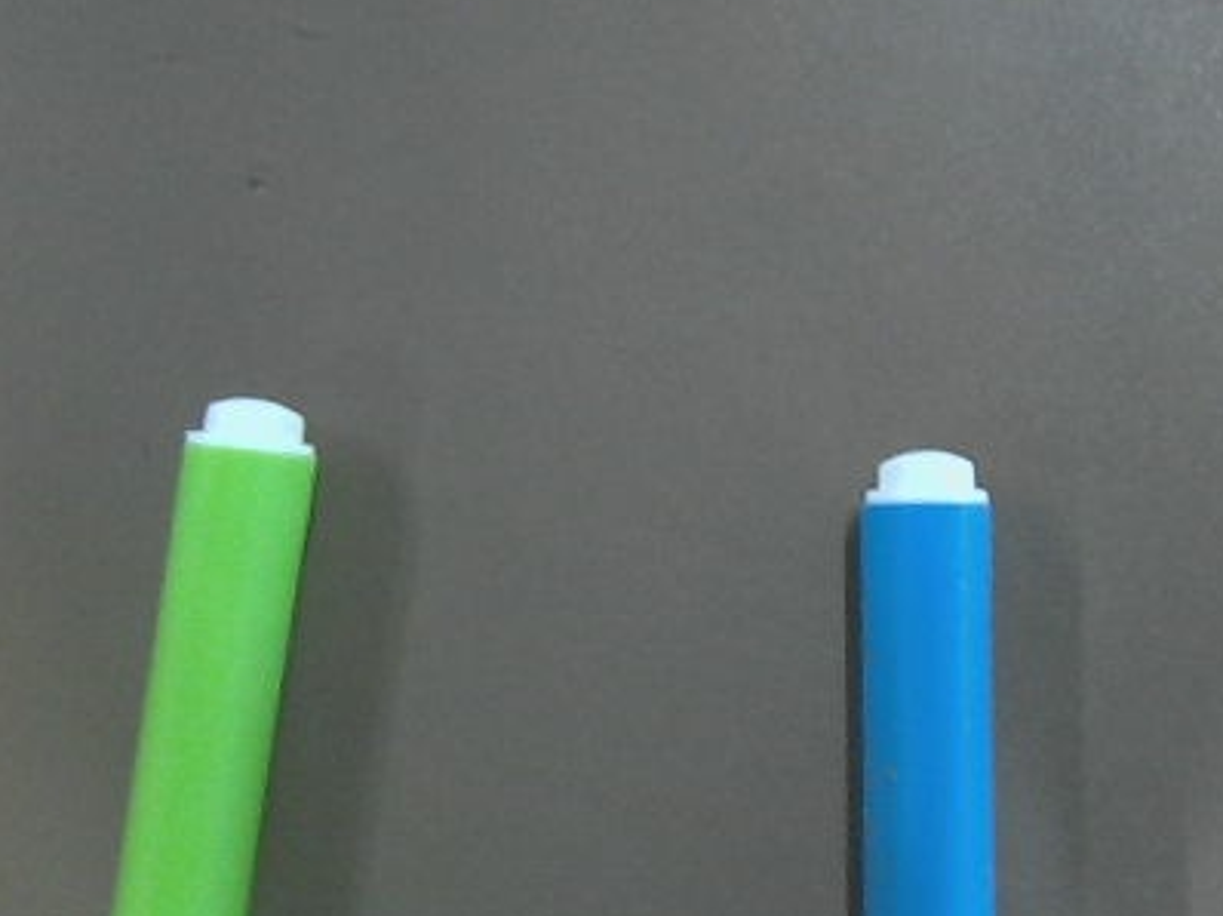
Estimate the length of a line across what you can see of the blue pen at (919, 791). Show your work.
Real size ≈ 1.5 cm
Endpoints: (865, 792), (991, 791)
Apparent size = sqrt((991 - 865)^2 + (792 - 791)^2) = 126 px
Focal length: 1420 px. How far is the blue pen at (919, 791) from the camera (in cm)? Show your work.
Distance = focal length * real size / apparent size = 1420 * 1.5 / 126 = 16.9 cm
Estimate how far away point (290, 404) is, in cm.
18.5
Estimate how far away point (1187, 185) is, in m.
0.185
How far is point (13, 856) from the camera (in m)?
0.179
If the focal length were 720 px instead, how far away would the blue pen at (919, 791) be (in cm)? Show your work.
Distance = focal length * real size / apparent size = 720 * 1.5 / 126 = 8.6 cm
